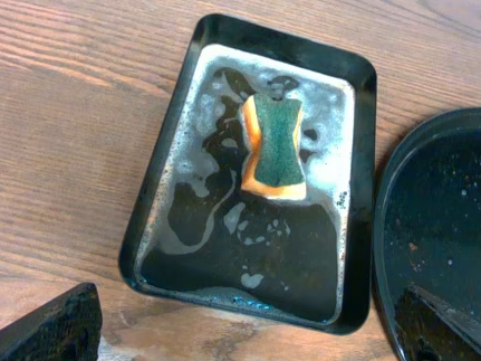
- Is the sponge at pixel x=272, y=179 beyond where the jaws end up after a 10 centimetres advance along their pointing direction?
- Yes
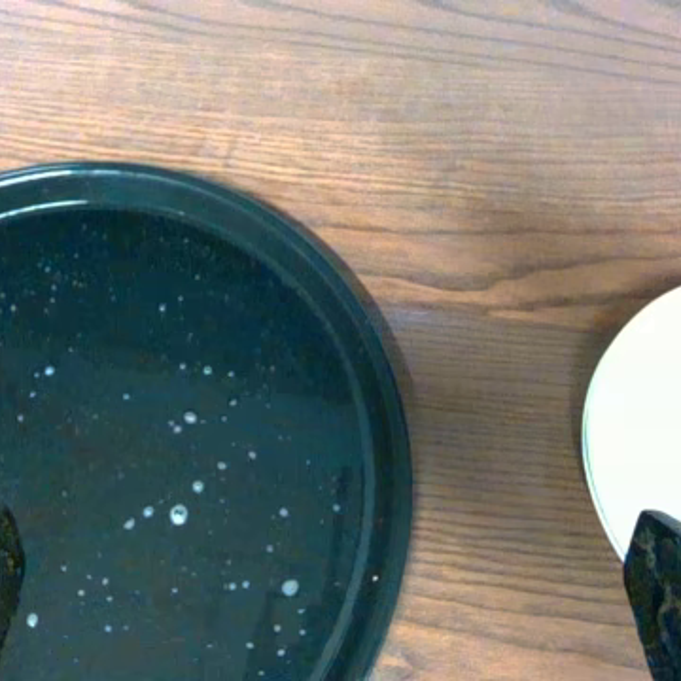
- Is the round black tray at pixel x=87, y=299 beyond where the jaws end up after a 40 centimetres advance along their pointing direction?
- No
